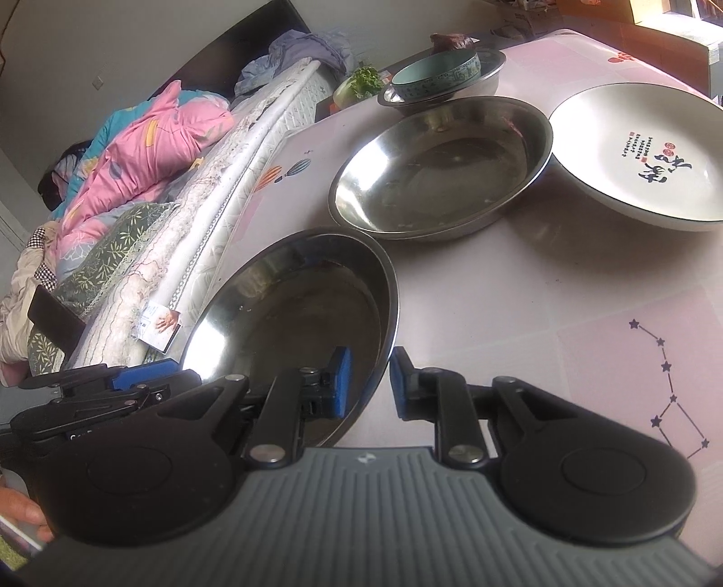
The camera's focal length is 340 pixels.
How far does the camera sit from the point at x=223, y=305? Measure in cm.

23.8

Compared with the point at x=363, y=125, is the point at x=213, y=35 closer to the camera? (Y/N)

N

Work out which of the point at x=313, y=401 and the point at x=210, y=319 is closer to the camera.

point at x=313, y=401

